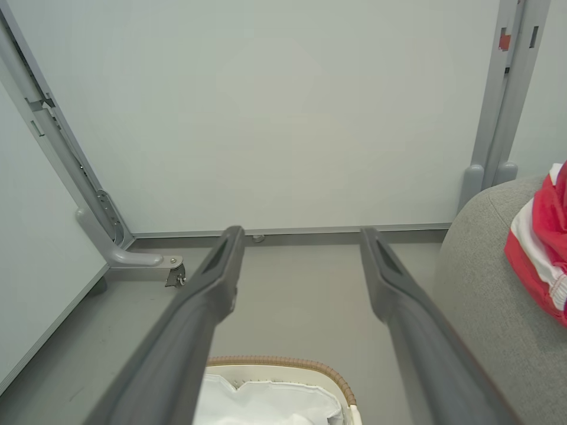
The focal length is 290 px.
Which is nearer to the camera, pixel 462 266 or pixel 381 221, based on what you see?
pixel 462 266

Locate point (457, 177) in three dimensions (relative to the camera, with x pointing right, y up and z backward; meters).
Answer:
(0.371, 0.075, -0.597)

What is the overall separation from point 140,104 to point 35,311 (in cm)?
46.6

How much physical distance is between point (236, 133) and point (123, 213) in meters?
0.419

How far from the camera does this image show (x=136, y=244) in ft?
2.877

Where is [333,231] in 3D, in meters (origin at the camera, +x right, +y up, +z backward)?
(0.130, -0.047, -0.729)

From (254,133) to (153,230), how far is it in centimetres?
42.8

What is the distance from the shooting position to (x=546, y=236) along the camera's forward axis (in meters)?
0.224

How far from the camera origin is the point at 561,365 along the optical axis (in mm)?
200

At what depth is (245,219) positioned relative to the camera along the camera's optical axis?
0.753 metres

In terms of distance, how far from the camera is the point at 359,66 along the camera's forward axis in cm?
51.4

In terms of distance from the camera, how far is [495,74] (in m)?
0.486

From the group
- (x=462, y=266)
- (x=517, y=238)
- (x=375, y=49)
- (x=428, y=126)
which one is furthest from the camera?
(x=428, y=126)

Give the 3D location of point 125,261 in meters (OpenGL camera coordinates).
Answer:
(-0.388, -0.120, -0.715)

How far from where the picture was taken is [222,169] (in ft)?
2.221

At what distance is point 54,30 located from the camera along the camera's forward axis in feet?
1.784

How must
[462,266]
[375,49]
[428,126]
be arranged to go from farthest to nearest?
1. [428,126]
2. [375,49]
3. [462,266]

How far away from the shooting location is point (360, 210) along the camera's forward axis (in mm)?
682

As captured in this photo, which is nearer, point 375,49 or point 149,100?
point 375,49

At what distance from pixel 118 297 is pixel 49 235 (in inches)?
9.09

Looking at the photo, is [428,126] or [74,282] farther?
[74,282]

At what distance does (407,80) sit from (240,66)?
31.1 centimetres

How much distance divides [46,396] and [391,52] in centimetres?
91.5
